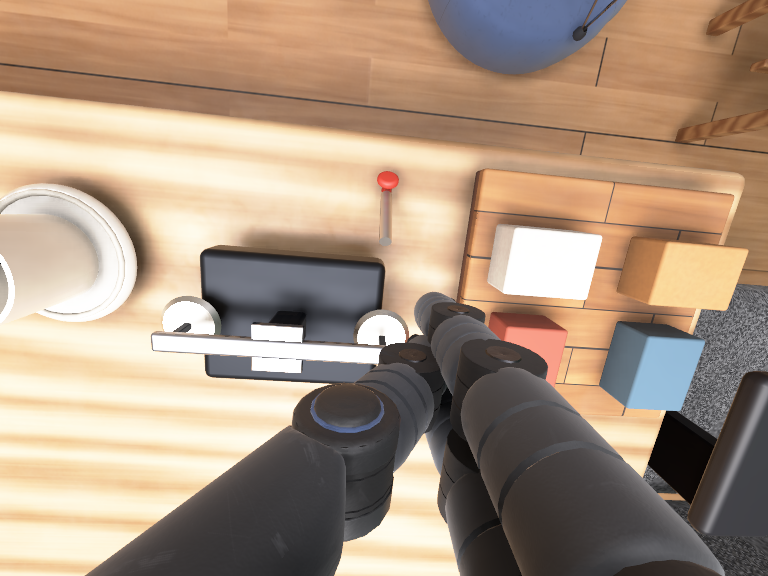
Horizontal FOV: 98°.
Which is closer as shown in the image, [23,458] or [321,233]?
[321,233]

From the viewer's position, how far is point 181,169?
339 millimetres

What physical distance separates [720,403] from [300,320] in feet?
2.751

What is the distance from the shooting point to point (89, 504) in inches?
17.16

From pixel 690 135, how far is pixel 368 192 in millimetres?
1230

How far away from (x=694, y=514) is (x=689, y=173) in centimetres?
43.4

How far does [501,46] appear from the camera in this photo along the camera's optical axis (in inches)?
33.62

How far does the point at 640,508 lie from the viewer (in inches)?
1.80

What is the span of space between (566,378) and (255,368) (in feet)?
1.082

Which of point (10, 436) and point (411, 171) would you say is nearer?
point (411, 171)

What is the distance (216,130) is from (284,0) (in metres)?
0.887

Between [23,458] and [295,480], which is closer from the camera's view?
[295,480]

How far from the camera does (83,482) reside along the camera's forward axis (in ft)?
1.400

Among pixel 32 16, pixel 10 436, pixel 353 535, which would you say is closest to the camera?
pixel 353 535

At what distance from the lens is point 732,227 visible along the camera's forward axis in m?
1.170

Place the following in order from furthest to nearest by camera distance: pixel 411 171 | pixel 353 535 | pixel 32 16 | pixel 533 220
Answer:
1. pixel 32 16
2. pixel 411 171
3. pixel 533 220
4. pixel 353 535

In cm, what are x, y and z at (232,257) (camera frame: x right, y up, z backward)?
(-13.6, 2.7, -30.0)

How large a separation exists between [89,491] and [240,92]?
100.2 centimetres

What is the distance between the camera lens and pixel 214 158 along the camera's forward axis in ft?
1.108

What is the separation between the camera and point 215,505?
5.5cm

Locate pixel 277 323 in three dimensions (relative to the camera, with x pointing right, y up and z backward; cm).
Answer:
(-8.9, -3.0, -28.0)

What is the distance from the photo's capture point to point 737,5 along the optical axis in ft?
3.261

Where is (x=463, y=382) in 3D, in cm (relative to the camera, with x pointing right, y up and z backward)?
(2.2, -2.6, -9.1)
